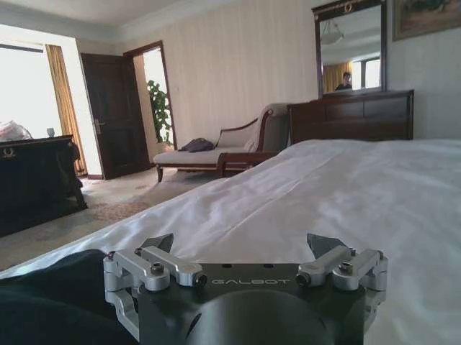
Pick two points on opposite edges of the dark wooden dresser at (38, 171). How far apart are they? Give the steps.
Actual span ≈ 79.4 cm
Opposite edges: (35, 139), (43, 221)
Span in the image = √((43 − 35)² + (221 − 139)²) = 82 px
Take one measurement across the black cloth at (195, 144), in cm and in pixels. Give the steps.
Actual span ≈ 40.8 cm
Opposite edges: (184, 146), (212, 143)
Span in the image = √((212 − 184)² + (146 − 143)²) = 28 px
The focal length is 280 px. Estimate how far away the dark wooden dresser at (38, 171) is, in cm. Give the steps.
Distance from the camera = focal length × actual span ÷ span in the image = 280 × 79.4 ÷ 82 = 271.1 cm
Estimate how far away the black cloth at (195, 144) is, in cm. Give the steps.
Distance from the camera = focal length × actual span ÷ span in the image = 280 × 40.8 ÷ 28 = 408.0 cm
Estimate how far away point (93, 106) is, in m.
4.336
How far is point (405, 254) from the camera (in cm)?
38.0
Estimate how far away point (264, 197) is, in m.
0.657
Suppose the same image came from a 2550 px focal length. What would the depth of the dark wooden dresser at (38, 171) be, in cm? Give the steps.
Distance from the camera = focal length × actual span ÷ span in the image = 2550 × 79.4 ÷ 82 = 2469.1 cm
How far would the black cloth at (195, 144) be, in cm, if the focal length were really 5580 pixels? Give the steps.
Distance from the camera = focal length × actual span ÷ span in the image = 5580 × 40.8 ÷ 28 = 8130.9 cm
